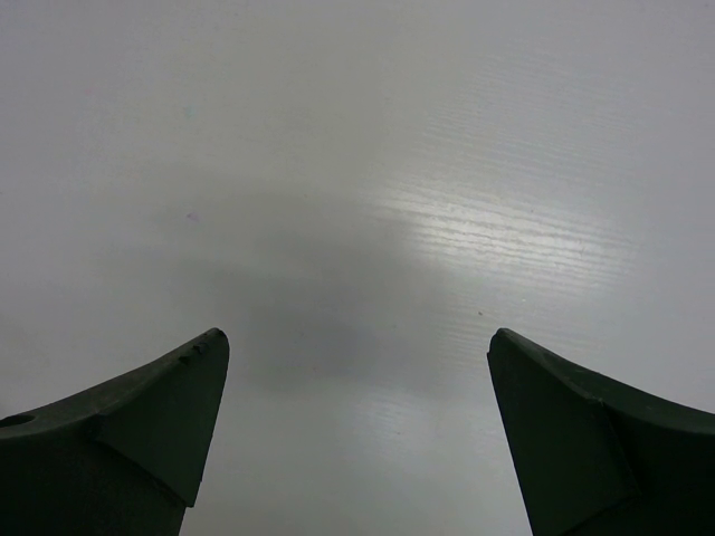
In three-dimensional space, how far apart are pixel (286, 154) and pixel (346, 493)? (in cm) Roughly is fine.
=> 23
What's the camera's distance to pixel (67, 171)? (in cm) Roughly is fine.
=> 29
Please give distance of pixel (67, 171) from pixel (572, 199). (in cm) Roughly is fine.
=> 33
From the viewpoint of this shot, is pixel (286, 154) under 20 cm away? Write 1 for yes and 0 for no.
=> 0
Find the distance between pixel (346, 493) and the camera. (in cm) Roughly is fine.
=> 30
